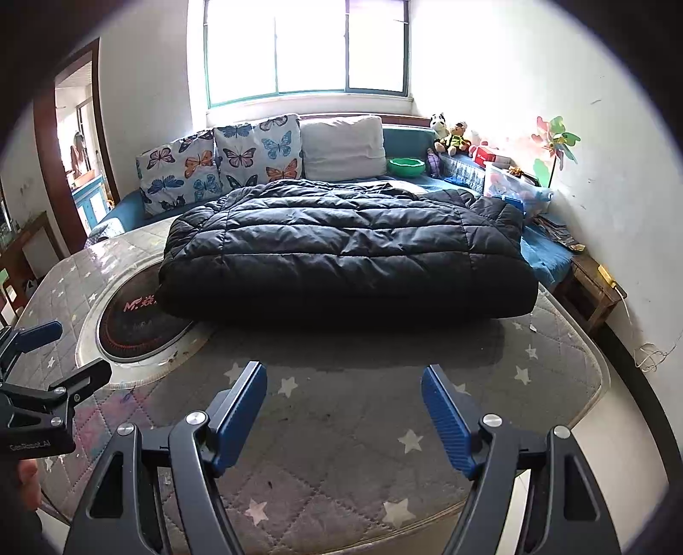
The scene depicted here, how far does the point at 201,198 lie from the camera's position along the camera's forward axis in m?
1.445

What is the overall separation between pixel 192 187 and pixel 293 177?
675mm

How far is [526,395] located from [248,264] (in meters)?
0.300

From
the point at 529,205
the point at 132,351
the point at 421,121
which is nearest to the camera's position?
the point at 132,351

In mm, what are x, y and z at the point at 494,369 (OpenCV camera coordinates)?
(154, 77, 225)

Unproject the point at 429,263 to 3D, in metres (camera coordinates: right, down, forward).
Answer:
(0.078, -0.027, 0.227)

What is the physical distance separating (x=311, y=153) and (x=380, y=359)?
164.9cm

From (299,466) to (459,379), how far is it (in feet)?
0.525

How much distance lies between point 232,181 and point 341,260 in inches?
62.46

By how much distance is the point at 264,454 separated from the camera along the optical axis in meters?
0.168

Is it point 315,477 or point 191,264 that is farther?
point 191,264

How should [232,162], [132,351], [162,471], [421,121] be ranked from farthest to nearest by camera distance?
[421,121], [232,162], [132,351], [162,471]

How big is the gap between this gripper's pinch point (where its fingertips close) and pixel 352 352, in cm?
11.8

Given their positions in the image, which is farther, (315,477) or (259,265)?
(259,265)

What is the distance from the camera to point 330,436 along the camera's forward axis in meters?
0.183

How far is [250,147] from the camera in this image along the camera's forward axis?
1.389m

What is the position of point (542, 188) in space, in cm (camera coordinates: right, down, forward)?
(105.9, -56.0, 100.9)

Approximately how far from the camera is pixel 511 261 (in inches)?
8.65

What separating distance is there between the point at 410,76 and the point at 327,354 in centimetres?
292.4

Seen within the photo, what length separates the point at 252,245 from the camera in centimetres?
23.7

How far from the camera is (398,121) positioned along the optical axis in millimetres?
1855

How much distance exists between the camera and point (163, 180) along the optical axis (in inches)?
49.87

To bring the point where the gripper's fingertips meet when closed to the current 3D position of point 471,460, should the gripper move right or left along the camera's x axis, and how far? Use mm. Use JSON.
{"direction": "right", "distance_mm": 38}

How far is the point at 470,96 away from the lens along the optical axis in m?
1.382

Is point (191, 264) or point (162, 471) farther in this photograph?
point (191, 264)

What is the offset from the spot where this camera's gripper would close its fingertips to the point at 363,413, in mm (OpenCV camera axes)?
(15, 62, 69)

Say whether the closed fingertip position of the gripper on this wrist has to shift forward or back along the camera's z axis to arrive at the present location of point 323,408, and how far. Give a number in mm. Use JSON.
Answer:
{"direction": "forward", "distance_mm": 72}
